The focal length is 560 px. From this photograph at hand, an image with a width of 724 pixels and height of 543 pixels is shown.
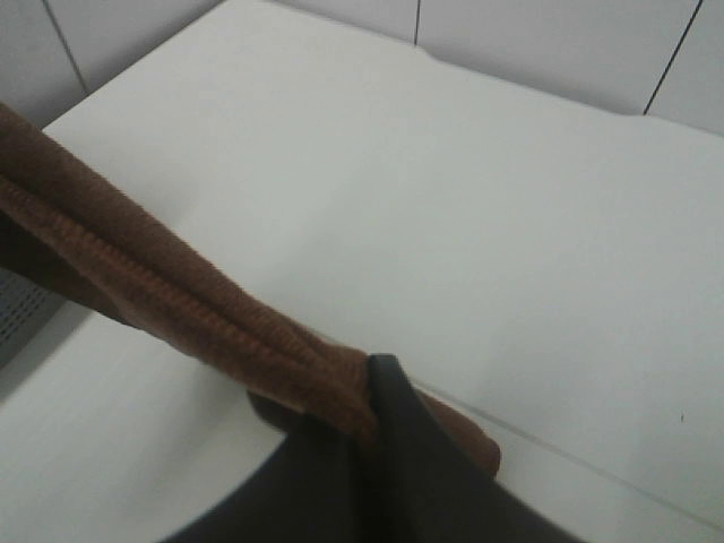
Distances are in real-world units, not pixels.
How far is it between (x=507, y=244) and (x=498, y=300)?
0.235 feet

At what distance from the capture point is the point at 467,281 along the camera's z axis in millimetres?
574

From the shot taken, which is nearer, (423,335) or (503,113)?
(423,335)

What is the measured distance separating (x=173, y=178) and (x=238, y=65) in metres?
0.225

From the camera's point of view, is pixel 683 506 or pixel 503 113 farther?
pixel 503 113

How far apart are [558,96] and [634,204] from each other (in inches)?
7.87

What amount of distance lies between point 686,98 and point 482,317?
0.402m

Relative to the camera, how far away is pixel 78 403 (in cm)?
46.4

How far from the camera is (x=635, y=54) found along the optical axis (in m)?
0.689

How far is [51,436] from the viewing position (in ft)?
1.470

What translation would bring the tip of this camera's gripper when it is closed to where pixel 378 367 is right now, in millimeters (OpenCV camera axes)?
(3, -9, -11)

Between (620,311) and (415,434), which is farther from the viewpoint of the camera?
(620,311)

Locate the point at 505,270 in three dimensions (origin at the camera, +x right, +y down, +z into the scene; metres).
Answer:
(0.147, 0.019, 0.582)

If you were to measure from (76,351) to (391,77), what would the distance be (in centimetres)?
52.1

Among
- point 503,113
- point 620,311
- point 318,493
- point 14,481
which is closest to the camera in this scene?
point 318,493

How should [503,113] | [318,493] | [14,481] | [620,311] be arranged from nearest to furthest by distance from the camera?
1. [318,493]
2. [14,481]
3. [620,311]
4. [503,113]

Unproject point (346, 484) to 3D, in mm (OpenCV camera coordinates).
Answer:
(-2, 30, 73)

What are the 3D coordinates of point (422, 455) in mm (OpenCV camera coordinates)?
(8, 28, 79)

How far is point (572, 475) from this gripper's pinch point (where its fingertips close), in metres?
0.405

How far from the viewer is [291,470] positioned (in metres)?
0.076

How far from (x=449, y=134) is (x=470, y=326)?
10.82 inches

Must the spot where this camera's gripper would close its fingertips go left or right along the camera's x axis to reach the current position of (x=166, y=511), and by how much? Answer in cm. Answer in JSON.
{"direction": "left", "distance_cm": 14.3}

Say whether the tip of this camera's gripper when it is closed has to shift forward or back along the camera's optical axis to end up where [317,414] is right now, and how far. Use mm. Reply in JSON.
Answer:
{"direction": "back", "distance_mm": 29}

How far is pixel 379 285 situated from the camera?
0.571 m

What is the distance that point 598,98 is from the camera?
29.52 inches

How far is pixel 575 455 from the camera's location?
468 mm

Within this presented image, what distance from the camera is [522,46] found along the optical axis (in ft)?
2.467
